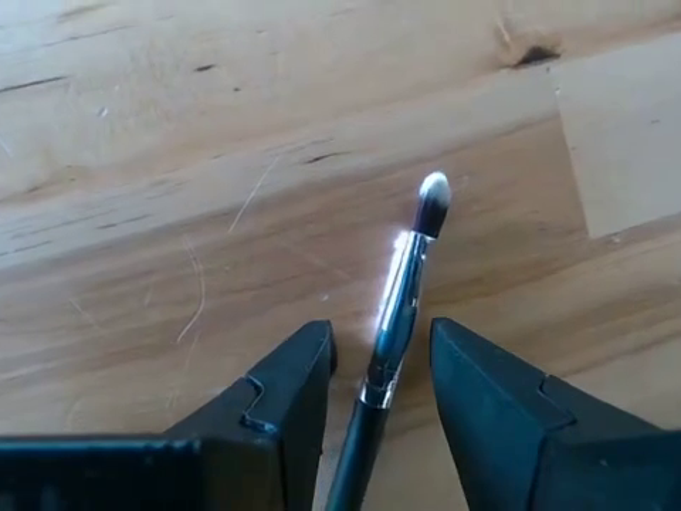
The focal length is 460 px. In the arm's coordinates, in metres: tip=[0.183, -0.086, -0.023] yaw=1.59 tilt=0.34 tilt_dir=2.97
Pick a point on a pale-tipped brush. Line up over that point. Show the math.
Pale-tipped brush: at (407, 270)
Spot straight below the gripper: (387, 336)
Offset right in the picture ≈ 0.002 m
Offset up in the picture ≈ 0.016 m
Picture right, in the arm's axes = (cos(yaw), sin(yaw)) = (cos(1.59), sin(1.59)) = (-0.019, 1.000)
Picture up, in the arm's axes = (-sin(yaw), cos(yaw)) = (-1.000, -0.019)
Move = offset right * picture right + offset up * picture up = 0.002 * (-0.019, 1.000) + 0.016 * (-1.000, -0.019) = (-0.016, 0.002) m
Target = tip + move = (0.183, -0.086) + (-0.016, 0.002) = (0.167, -0.084) m
Distance to move = sqrt((-0.016)^2 + 0.002^2) = 0.016 m
Lined up before the move (within 0.02 m)? 0.016 < 0.02, so yes
